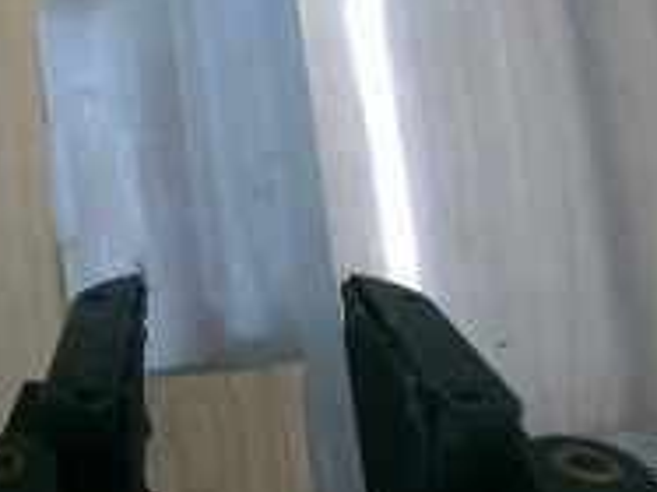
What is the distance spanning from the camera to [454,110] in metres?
0.188

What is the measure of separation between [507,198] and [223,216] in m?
0.118

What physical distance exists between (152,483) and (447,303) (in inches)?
3.11

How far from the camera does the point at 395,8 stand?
190 mm

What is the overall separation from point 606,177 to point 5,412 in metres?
0.149

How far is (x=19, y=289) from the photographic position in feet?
0.558

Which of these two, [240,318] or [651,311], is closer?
[240,318]

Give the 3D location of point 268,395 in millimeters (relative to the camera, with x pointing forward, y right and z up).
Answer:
(175, -14, -34)

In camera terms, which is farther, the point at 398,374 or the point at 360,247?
the point at 360,247

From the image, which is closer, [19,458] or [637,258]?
[19,458]

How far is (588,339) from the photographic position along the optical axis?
18.5 cm

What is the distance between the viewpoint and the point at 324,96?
18.5 cm

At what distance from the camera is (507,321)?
183 mm

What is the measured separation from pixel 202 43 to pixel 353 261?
0.336ft

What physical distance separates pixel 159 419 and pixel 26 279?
4.6cm

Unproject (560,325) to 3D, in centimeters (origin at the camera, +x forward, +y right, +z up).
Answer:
(18.4, 5.1, -1.8)

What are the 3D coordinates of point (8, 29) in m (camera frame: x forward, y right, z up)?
(0.178, -0.078, 0.053)

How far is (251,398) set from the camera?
17.4 centimetres

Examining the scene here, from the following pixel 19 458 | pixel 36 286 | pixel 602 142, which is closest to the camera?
pixel 19 458

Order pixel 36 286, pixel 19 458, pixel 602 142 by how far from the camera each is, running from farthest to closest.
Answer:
pixel 602 142
pixel 36 286
pixel 19 458

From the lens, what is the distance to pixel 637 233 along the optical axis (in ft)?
0.622

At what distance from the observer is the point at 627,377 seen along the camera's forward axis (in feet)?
0.606

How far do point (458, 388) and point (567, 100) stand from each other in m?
0.131
